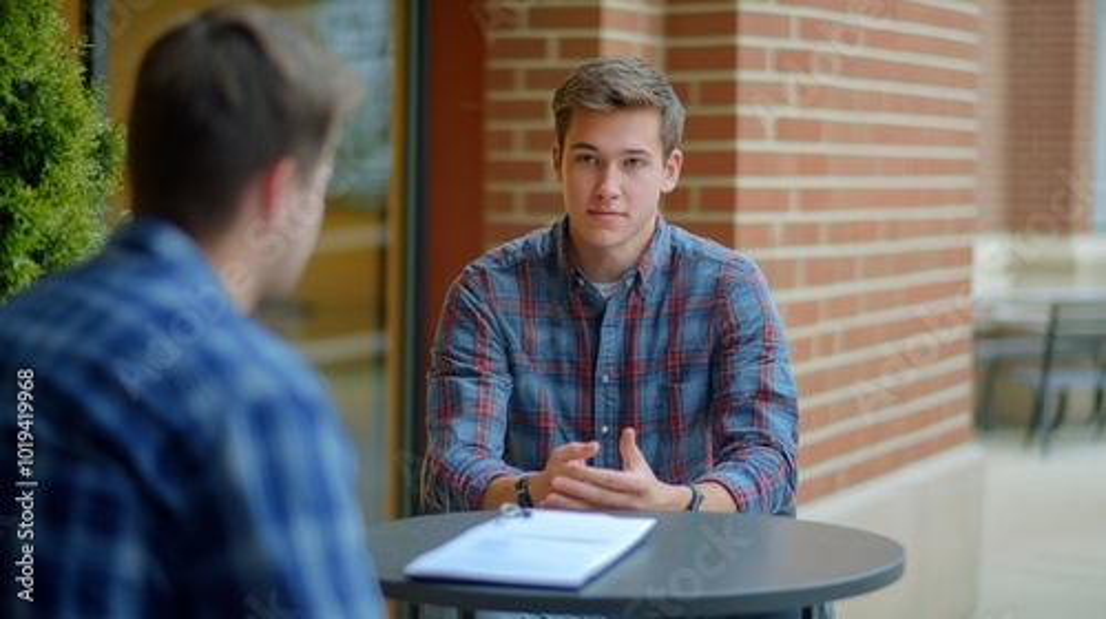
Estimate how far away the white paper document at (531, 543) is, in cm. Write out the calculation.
Endpoints: (405, 573), (655, 521)
Actual size ≈ 36.2 cm
Size in the image = √((655 − 405)² + (573 − 521)²) = 255 px
Focal length ≈ 1810 px
Distance from the camera = focal length × actual size ÷ size in the image = 1810 × 36.2 ÷ 255 = 256.9 cm
